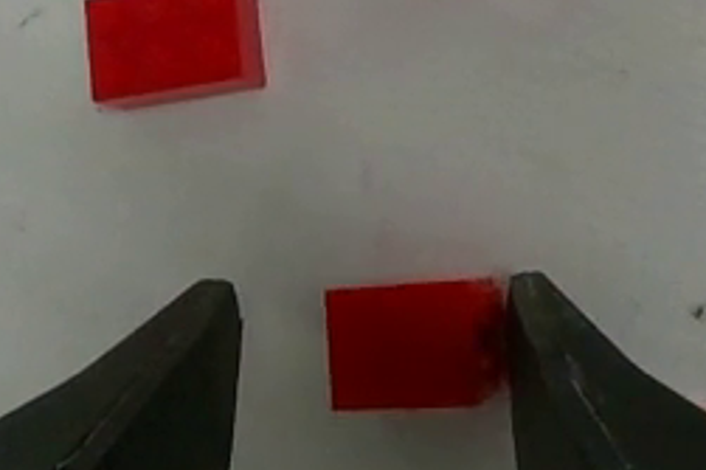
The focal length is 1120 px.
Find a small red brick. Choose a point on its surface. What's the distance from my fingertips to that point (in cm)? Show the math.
Where the fingertips would meet: at (371, 301), depth ≈ 14.9 cm
Small red brick: at (414, 341), depth ≈ 14.3 cm
Ahead = object depth - fingertip depth = 14.3 - 14.9 = -0.6 cm
Right of the fingertips ≈ 0.6 cm
Down from the fingertips ≈ 0.4 cm
Straight-line distance = sqrt(ahead^2 + right^2 + down^2) = sqrt((-0.6)^2 + 0.6^2 + 0.4^2) = 0.9 cm
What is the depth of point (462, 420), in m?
0.153
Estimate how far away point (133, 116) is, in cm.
16.7
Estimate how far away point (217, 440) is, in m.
0.125
